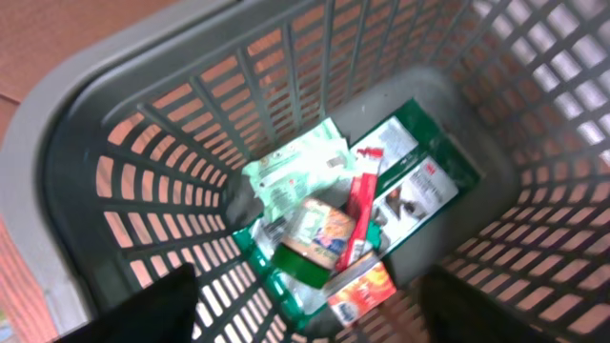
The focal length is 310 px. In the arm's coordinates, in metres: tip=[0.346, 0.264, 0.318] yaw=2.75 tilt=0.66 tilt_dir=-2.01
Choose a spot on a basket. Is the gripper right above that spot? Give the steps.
Basket: pixel (195, 90)
Going straight down, the gripper lands at: (297, 247)
Offset right in the image ≈ -0.072 m
Offset up in the image ≈ 0.109 m
Image right, in the arm's axes = (cos(yaw), sin(yaw)) = (cos(2.75), sin(2.75)) = (-0.924, 0.382)
Image up, in the arm's axes = (-sin(yaw), cos(yaw)) = (-0.382, -0.924)
Move = offset right × image right + offset up × image up = -0.072 × (-0.924, 0.382) + 0.109 × (-0.382, -0.924) = (0.025, -0.128) m
Target = tip + move = (0.346, 0.264) + (0.025, -0.128) = (0.371, 0.136) m
Distance to move = √(0.025² + (-0.128)²) = 0.130 m
Lined up (within 0.02 m)? 0.130 ≥ 0.02, so no
